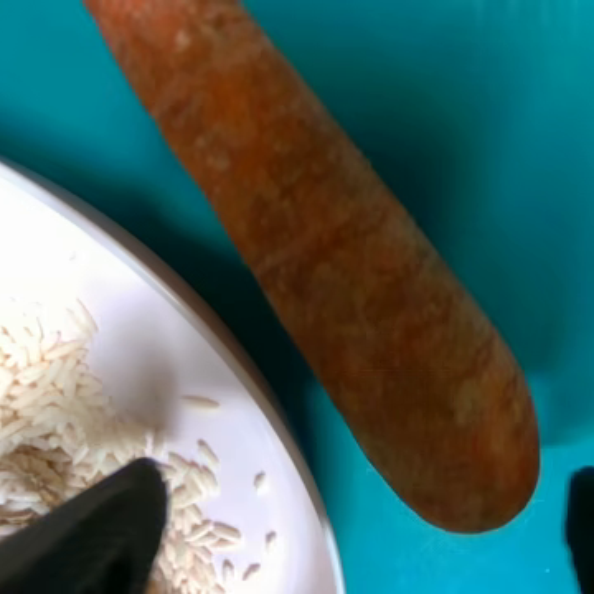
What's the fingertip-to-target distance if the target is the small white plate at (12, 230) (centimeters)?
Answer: 7.7
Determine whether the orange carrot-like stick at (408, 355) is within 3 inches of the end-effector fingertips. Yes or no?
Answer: yes
